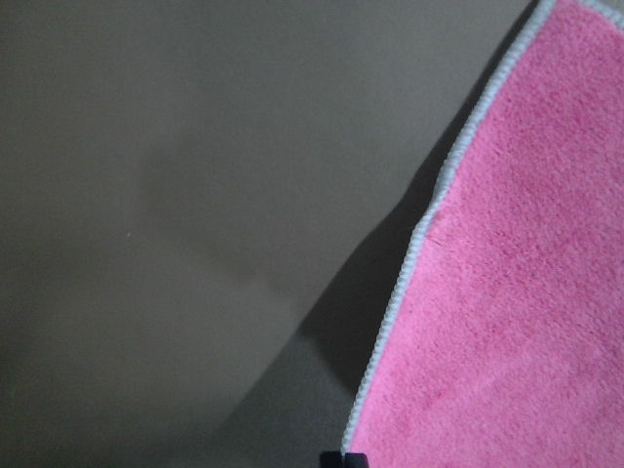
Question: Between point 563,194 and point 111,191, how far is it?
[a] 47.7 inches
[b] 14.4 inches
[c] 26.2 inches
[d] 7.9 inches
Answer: [d] 7.9 inches

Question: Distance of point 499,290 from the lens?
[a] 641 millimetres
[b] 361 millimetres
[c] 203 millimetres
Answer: [c] 203 millimetres

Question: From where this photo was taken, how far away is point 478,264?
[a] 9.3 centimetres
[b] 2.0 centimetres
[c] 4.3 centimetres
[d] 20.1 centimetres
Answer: [d] 20.1 centimetres

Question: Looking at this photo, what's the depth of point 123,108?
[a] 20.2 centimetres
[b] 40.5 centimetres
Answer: [a] 20.2 centimetres

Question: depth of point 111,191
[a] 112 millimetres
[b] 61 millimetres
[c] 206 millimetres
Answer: [c] 206 millimetres

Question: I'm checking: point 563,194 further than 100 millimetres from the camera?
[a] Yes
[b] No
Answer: [a] Yes

